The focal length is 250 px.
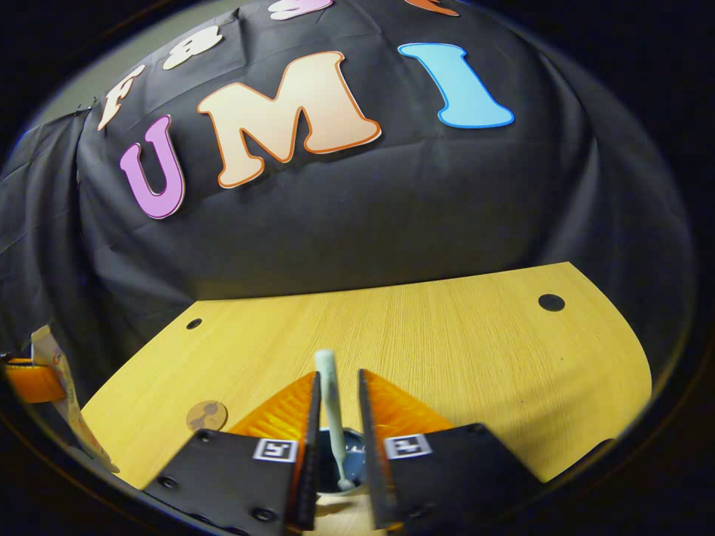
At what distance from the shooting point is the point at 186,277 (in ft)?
1.890

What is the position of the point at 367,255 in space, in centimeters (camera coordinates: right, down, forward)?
(2.2, -3.0, 51.9)

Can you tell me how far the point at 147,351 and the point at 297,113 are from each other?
0.736 meters

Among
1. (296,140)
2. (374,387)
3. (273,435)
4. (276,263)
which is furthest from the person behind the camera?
(276,263)

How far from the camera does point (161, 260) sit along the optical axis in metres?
0.525

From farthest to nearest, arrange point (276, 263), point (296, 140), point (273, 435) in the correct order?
point (276, 263), point (296, 140), point (273, 435)

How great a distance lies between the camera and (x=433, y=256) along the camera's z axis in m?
0.501

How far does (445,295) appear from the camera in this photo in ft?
1.404

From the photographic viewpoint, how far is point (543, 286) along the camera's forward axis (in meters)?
0.361

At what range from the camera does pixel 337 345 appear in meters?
0.362

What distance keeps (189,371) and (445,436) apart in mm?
466

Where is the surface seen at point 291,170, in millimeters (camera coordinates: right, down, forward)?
(-131, -229, 438)

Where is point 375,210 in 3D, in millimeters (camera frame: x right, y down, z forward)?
(38, -131, 467)

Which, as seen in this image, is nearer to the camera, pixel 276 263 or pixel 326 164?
pixel 326 164

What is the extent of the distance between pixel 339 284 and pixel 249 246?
0.243 m

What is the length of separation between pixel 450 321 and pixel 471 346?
70mm

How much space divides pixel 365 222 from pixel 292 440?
17.90 inches

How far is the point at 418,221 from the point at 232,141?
449 mm

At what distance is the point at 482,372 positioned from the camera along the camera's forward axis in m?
0.243

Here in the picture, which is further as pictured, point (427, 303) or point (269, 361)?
point (427, 303)

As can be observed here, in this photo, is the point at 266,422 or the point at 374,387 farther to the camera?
the point at 374,387

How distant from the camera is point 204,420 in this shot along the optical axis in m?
0.219

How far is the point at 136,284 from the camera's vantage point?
518 millimetres
